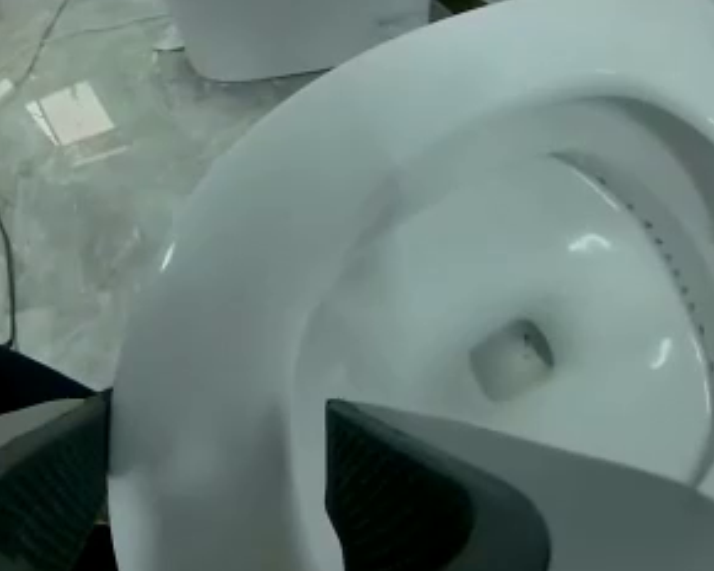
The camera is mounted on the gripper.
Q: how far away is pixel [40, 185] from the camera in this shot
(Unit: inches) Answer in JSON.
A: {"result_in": 21.0}
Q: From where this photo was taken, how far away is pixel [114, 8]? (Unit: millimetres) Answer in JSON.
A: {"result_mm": 768}
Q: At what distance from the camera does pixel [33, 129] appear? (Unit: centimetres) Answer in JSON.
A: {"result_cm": 57.5}
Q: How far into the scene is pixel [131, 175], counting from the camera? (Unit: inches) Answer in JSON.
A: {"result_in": 22.7}
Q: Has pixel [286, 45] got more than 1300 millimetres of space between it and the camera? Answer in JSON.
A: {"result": false}
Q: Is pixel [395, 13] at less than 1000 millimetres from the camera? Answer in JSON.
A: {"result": true}
